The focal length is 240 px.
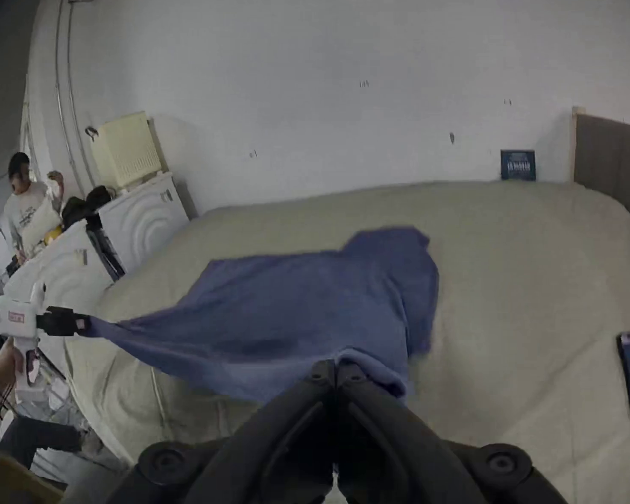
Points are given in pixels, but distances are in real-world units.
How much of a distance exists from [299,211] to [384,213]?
36.5 cm

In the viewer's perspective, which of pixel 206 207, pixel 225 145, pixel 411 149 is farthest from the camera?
pixel 206 207

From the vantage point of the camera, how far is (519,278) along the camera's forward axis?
1.104 ft

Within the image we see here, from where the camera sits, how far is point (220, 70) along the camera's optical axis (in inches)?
39.31

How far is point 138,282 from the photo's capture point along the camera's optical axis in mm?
801

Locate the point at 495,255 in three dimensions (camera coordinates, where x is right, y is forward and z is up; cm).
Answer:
(37.4, 41.2, -0.5)

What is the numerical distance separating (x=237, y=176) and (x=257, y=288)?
3.294 ft

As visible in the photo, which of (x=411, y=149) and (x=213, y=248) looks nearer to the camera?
(x=213, y=248)

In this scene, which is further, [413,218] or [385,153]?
[385,153]

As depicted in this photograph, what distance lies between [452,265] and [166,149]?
1777 millimetres

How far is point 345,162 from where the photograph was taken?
1.07 meters

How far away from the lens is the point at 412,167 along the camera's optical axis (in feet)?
3.20

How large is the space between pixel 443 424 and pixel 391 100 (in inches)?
42.30

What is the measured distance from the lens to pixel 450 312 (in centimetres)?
33.6

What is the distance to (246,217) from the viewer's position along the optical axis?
108.5 cm

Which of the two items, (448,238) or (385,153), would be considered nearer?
(448,238)

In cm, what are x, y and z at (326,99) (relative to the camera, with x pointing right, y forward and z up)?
(3.5, 94.7, 67.7)

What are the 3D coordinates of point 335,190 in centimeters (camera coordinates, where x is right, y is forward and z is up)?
(9.6, 116.9, 30.4)

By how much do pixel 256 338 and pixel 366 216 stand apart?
514mm

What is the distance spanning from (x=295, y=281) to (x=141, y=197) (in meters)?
1.21

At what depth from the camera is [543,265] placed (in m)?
0.33

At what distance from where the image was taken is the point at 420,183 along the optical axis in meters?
0.93

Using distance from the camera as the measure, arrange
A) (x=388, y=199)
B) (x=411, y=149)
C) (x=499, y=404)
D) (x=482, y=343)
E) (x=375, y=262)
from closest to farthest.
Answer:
1. (x=499, y=404)
2. (x=482, y=343)
3. (x=375, y=262)
4. (x=388, y=199)
5. (x=411, y=149)
